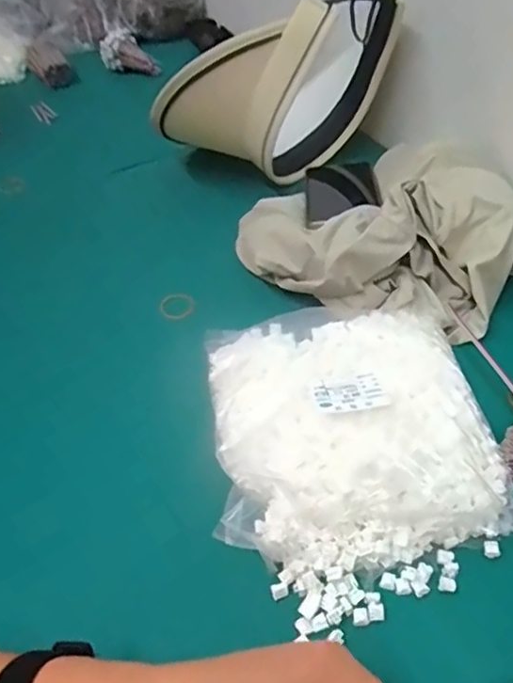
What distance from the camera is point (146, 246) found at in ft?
2.81

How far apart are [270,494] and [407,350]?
149 millimetres

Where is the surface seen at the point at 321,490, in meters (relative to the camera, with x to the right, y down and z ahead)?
(0.041, 0.095, 0.373)

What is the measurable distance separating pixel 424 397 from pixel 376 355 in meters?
0.05

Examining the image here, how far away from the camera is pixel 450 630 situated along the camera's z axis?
0.35 meters

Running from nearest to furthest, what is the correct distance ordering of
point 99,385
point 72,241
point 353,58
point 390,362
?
point 390,362, point 353,58, point 72,241, point 99,385

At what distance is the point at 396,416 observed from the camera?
1.294 feet

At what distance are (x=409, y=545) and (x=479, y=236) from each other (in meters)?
0.28

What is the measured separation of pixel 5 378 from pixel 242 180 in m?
0.45

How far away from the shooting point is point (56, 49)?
0.97m

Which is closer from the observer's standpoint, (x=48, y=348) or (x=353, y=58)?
(x=353, y=58)

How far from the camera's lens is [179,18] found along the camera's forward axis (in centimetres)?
100.8

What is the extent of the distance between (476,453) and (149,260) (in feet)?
1.97

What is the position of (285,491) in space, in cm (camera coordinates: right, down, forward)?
(1.9, 9.9, 38.9)

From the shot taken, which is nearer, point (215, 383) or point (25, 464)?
point (215, 383)

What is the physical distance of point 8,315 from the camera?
0.87 m

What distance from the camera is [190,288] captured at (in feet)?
2.94

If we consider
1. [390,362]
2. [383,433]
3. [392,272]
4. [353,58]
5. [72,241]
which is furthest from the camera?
[72,241]

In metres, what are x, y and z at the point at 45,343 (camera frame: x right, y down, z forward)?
(-0.301, 0.005, 0.894)

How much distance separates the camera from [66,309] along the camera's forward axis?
881 mm

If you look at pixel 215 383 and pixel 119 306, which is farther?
pixel 119 306

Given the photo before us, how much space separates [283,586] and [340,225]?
0.30m

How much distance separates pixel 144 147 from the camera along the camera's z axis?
2.392ft
